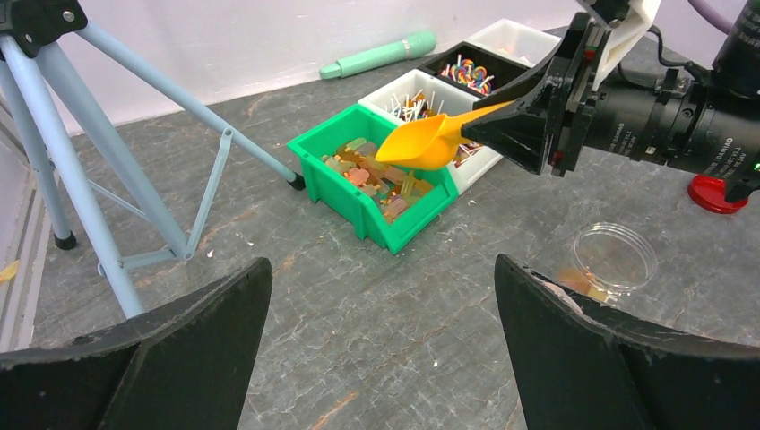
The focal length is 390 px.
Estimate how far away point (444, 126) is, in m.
0.376
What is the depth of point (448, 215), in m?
0.494
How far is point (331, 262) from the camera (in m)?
0.451
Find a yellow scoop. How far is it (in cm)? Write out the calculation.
Location: (420, 145)
Endpoints: (438, 114), (450, 161)
Apparent size = √((450 − 438)² + (161 − 114)²) = 49 px
Physical size ≈ 4.9 cm
Distance = focal length × physical size / apparent size = 390 × 4.9 / 49 = 39.0 cm
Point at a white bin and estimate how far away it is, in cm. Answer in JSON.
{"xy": [415, 81], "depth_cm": 57.2}
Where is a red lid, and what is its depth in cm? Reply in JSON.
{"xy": [705, 187], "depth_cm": 51.3}
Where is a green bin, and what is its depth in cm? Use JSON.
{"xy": [357, 123], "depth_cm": 52.3}
